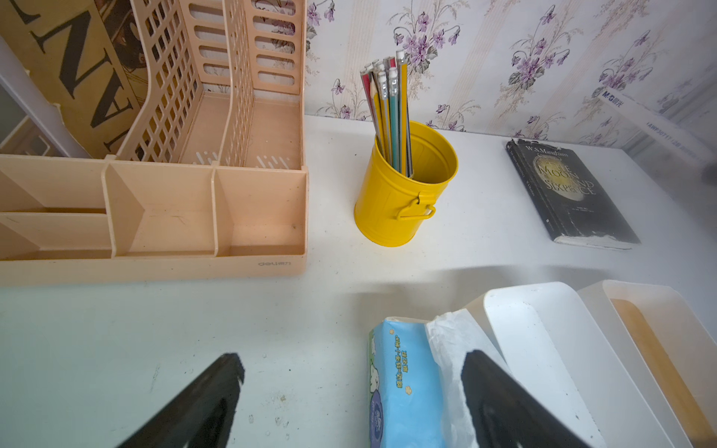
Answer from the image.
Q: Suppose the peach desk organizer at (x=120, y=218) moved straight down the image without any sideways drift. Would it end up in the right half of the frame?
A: no
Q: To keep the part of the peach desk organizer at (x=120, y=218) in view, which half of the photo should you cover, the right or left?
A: right
